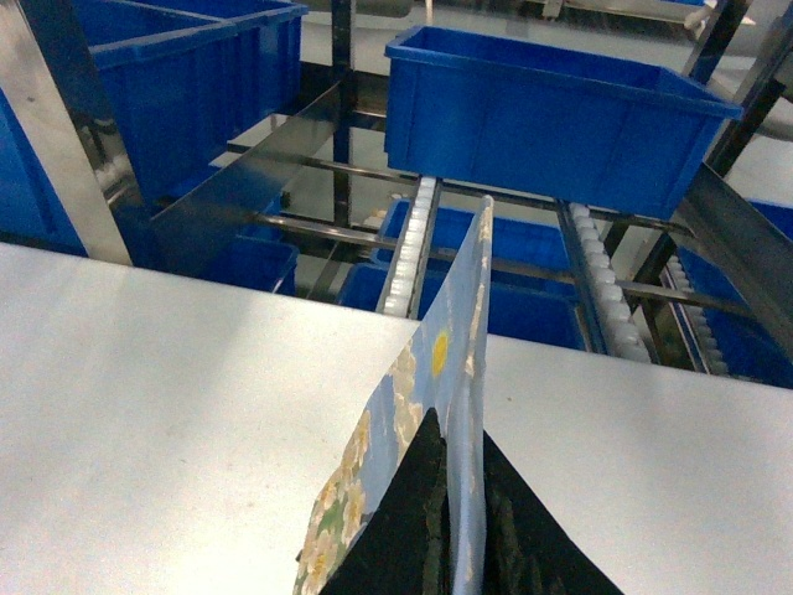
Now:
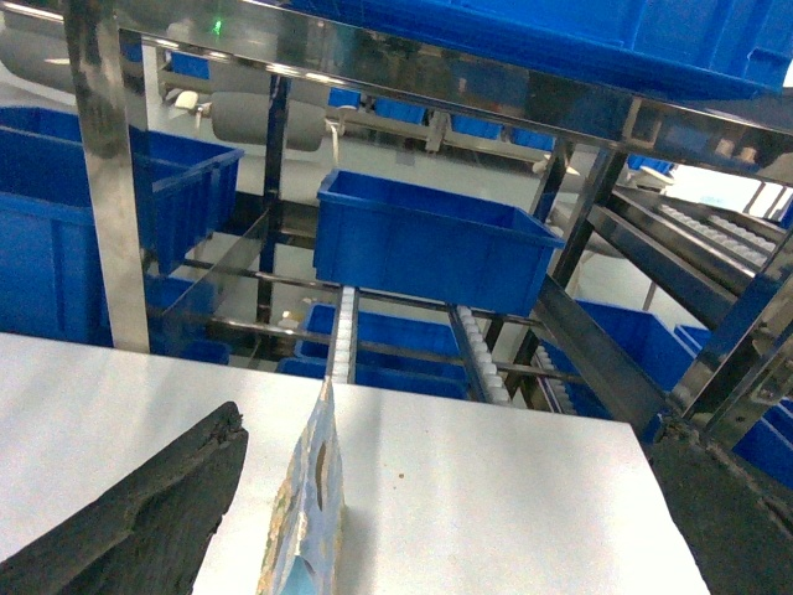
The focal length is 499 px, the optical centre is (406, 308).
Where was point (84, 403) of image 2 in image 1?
[32, 333]
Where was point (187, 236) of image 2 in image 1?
[232, 111]
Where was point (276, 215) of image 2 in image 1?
[350, 90]
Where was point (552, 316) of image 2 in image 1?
[704, 220]
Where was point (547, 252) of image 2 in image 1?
[711, 124]
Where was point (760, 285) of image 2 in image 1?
out of view
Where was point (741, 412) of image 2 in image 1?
out of view
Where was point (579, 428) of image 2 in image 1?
[756, 404]
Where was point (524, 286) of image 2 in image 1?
[670, 177]
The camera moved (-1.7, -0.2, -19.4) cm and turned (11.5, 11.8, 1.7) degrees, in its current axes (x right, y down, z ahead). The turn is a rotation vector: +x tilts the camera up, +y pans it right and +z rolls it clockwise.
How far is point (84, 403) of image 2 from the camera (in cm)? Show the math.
In image 1: (32, 333)
Lens distortion: small
Corrected for the turn = (32, 333) rotated by (-11.5, -11.8, -1.7) degrees = (-179, 469)
Shift in x = -179 - 84 = -263 px
Pixels from centre = -179 - 406 = -585 px
Depth = (focal length * move right - pixels from centre * move ahead) / shift = (499 * (-1.7) - (-585) * (-19.4)) / (-263) = (-848.3 - 11349) / (-263) = -12197.3 / (-263) = 46.4 cm
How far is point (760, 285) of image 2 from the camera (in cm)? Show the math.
In image 1: out of view, so can't triangulate
Depth: about 55.0 cm
